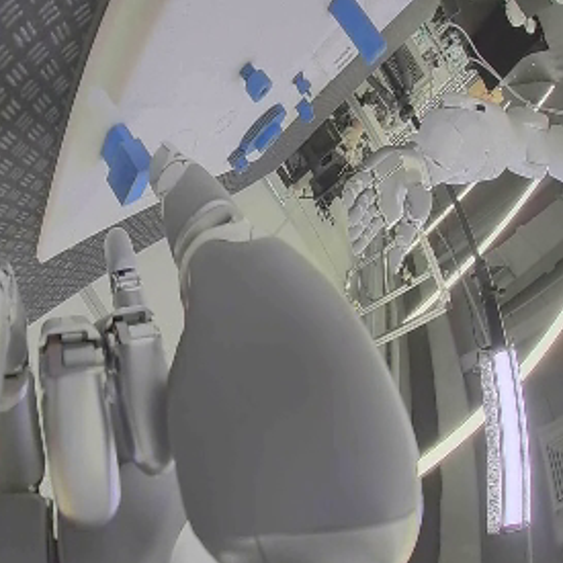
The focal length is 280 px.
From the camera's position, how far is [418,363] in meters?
3.068

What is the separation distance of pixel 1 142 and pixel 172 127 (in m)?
0.102

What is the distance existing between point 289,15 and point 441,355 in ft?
11.219

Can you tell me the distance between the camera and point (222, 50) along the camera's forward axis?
4.57 inches

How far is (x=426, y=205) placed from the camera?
379 mm

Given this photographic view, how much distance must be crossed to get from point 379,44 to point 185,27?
0.374 feet

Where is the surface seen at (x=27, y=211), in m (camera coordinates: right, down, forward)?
(-0.124, -0.030, 0.096)

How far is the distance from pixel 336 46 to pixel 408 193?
19.9 cm

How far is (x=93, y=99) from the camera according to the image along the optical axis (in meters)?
0.079

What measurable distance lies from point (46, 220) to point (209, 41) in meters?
0.114

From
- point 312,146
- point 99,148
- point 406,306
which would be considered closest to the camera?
point 99,148

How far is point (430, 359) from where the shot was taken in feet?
9.836

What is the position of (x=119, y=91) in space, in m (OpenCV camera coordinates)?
(-0.060, -0.063, 0.087)

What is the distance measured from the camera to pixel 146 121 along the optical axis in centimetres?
12.0

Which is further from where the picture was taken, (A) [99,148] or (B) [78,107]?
(A) [99,148]

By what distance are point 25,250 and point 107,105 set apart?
10.1 centimetres

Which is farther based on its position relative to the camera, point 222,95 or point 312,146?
point 312,146

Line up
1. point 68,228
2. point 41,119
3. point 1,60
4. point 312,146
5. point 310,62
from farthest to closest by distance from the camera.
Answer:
point 312,146, point 310,62, point 68,228, point 41,119, point 1,60

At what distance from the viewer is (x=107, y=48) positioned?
66mm

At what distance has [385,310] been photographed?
345.8cm

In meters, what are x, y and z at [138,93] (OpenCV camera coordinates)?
(-0.057, -0.066, 0.097)

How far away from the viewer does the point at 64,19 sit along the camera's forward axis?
0.049 meters

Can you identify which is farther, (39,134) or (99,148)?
(99,148)
